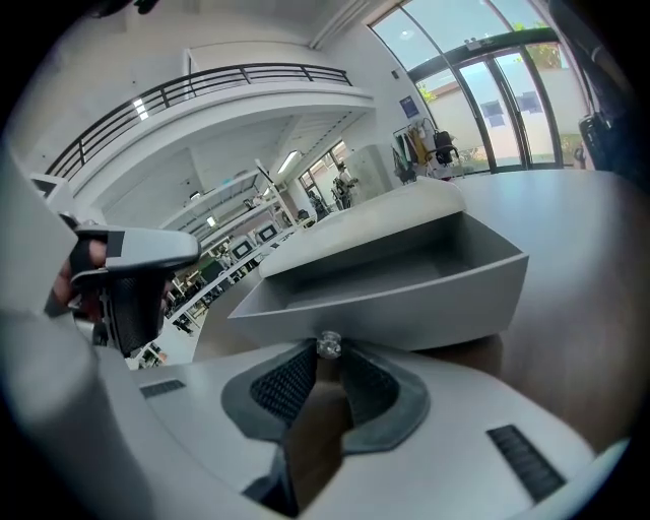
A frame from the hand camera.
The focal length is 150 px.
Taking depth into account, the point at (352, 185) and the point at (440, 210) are four hundred eighteen centimetres apart.
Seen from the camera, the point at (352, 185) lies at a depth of three hundred seventy-seven centimetres.
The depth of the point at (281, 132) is two hundred sixty-five centimetres.
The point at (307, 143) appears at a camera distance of three hundred ninety-four centimetres.
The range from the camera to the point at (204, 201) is one hundred thirty-nine centimetres.
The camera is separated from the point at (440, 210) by ten centimetres.
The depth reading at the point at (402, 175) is three hundred twenty-two centimetres.
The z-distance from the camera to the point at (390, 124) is two hundred seventy-nine centimetres.
